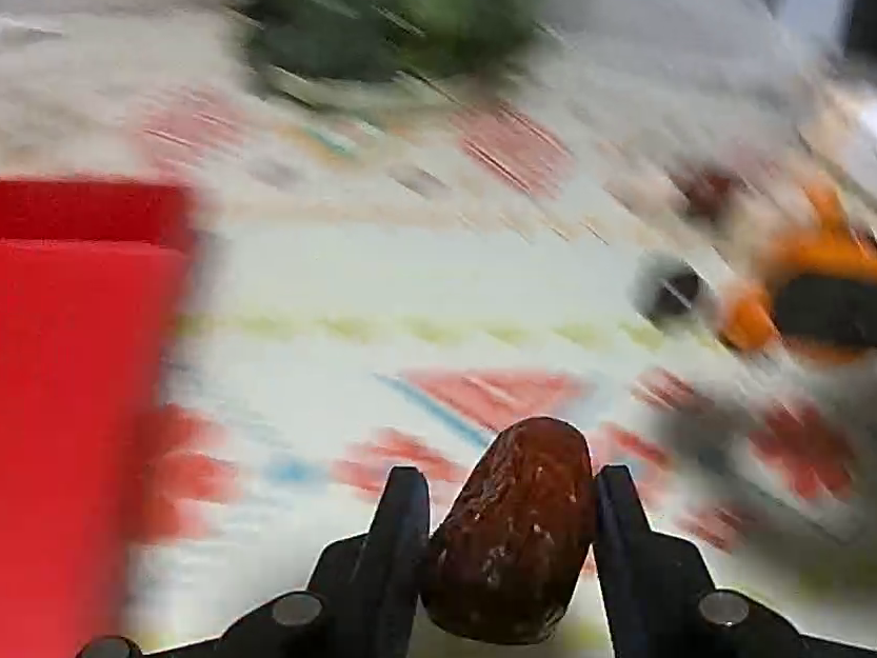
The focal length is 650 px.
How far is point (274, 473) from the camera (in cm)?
18.9
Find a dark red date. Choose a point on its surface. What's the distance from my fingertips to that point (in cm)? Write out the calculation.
Where the fingertips would meet: at (509, 485), depth ≈ 13.1 cm
Dark red date: at (506, 537), depth ≈ 10.0 cm
Ahead = object depth - fingertip depth = 10.0 - 13.1 = -3.1 cm
Right of the fingertips ≈ 0.0 cm
Down from the fingertips ≈ 0.1 cm
Straight-line distance = √(ahead² + right² + down²) = √((-3.1)² + 0.0² + 0.1²) = 3.1 cm
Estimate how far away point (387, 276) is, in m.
0.261
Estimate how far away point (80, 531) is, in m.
0.153
